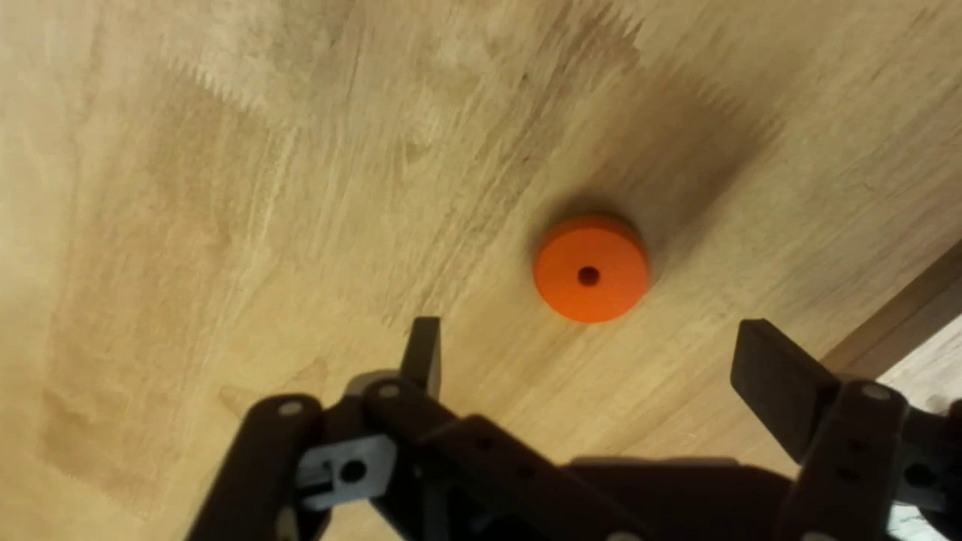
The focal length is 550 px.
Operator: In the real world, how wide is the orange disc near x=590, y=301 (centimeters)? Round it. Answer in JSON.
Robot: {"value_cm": 4}
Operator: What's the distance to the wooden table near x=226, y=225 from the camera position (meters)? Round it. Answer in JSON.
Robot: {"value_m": 0.21}
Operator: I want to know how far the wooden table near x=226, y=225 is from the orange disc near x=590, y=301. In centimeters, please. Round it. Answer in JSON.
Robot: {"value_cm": 14}
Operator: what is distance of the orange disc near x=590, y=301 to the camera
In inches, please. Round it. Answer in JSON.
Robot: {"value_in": 7}
